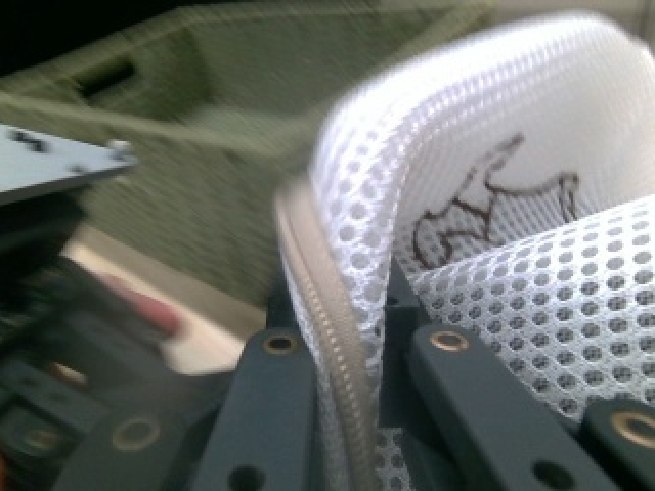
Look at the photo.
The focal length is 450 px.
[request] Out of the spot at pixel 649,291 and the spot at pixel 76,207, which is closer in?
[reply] The spot at pixel 649,291.
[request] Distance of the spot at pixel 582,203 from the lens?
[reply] About 17.0 cm.
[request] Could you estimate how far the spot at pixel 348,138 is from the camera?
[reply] About 9.0 cm.
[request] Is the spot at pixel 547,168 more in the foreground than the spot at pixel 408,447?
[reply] Nope.
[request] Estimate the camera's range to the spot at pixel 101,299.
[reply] About 15.9 cm.
